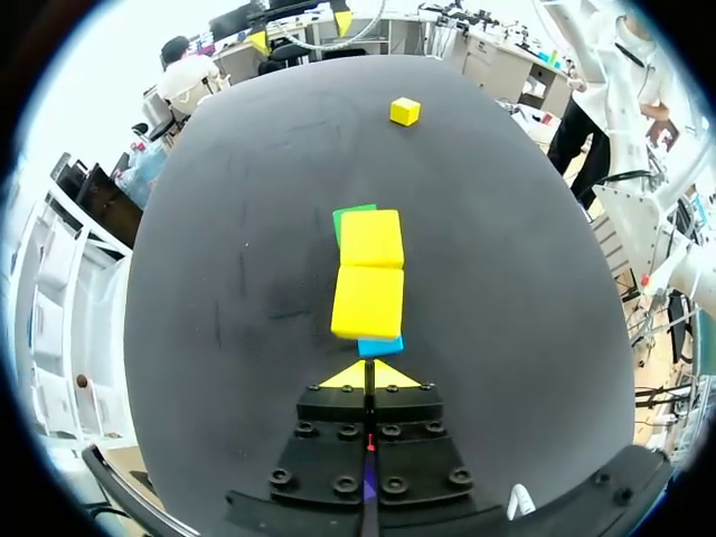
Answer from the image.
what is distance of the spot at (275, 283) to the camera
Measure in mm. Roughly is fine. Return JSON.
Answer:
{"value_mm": 203}
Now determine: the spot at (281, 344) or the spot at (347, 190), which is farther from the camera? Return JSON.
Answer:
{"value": "spot at (347, 190)"}
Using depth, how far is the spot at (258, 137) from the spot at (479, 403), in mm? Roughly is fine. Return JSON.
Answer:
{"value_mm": 433}
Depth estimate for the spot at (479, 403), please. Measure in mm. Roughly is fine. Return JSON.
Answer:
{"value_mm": 161}
